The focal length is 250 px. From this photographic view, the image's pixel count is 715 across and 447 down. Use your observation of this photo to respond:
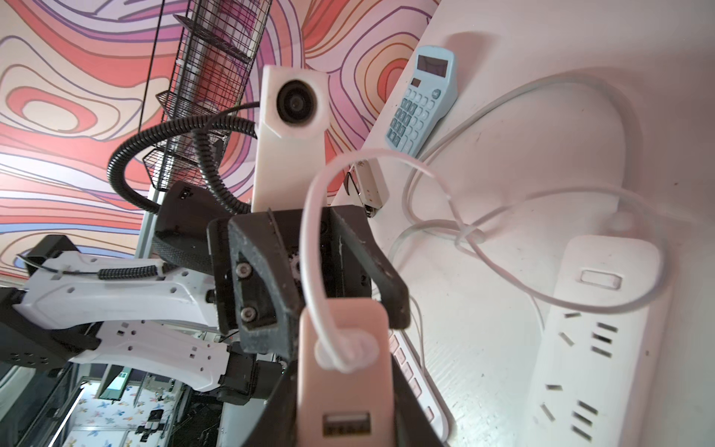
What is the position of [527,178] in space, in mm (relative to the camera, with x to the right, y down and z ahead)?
(166, -37, 227)

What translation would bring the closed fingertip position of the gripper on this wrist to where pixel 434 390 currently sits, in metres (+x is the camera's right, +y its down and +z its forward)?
(0.085, 0.100, 0.145)

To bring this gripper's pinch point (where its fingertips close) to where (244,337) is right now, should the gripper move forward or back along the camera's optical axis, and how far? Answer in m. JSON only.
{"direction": "forward", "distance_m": 0.029}

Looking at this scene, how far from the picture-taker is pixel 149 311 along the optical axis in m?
0.27

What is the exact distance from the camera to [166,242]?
0.20 metres

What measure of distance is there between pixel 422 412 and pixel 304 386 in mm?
32

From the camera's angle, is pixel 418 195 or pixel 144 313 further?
pixel 418 195

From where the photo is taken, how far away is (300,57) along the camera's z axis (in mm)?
528

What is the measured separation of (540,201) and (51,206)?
91.1cm

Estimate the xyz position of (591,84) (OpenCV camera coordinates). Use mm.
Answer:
(204, -107, 206)

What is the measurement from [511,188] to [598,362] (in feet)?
0.48

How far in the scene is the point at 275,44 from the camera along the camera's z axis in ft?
1.67

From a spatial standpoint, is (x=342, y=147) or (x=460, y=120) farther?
(x=342, y=147)

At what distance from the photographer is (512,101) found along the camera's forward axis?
26.9 centimetres

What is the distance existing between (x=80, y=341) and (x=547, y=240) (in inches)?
19.15

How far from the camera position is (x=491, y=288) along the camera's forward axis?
0.22 m

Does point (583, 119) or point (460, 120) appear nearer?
point (583, 119)

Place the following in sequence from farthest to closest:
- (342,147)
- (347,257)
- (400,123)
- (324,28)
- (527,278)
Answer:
(342,147)
(324,28)
(400,123)
(527,278)
(347,257)

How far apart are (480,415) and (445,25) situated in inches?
21.05

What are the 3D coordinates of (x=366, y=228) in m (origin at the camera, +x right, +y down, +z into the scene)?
(0.011, 0.003, 0.134)

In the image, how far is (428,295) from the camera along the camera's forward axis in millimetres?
283

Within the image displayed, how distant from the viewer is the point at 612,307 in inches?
5.45

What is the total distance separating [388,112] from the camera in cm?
52.6

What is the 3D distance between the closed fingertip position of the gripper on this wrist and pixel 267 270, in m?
0.05

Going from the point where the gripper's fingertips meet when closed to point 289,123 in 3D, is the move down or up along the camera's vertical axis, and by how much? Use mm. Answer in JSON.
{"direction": "up", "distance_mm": 106}

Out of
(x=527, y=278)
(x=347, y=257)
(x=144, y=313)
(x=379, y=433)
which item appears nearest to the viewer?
(x=379, y=433)

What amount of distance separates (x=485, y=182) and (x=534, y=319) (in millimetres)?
133
